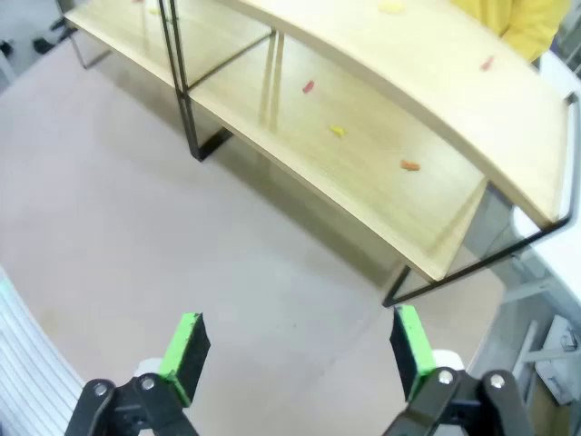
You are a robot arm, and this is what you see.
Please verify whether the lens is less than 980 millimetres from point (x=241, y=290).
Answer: Yes.
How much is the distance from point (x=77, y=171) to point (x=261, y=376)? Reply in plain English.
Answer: I get 481 millimetres.
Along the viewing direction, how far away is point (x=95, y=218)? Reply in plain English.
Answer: Close to 492 millimetres.
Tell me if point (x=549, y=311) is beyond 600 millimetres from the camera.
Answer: Yes.
